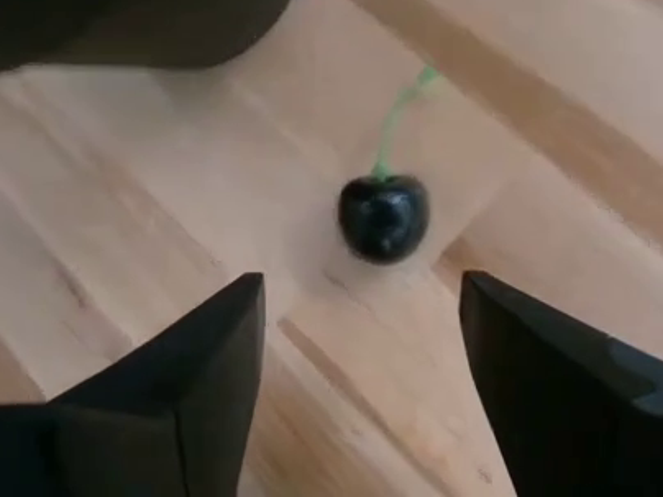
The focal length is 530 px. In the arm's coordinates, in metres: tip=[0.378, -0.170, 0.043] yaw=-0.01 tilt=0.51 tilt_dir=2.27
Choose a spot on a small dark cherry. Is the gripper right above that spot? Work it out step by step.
Small dark cherry: at (383, 215)
Going straight down, the gripper lands at: (413, 269)
Gap right in the picture ≈ -0.004 m
Gap up in the picture ≈ 0.016 m
Picture right, in the arm's axes = (cos(yaw), sin(yaw)) = (cos(-0.01), sin(-0.01)) = (1.000, -0.010)
Picture up, in the arm's axes = (-sin(yaw), cos(yaw)) = (0.010, 1.000)
Move = gap right × picture right + gap up × picture up = -0.004 × (1.000, -0.010) + 0.016 × (0.010, 1.000) = (-0.004, 0.016) m
New position = tip + move = (0.378, -0.170) + (-0.004, 0.016) = (0.374, -0.154) m
Length of the move = √((-0.004)² + 0.016²) = 0.016 m
Lined up (within 0.02 m)? 0.016 < 0.02, so yes
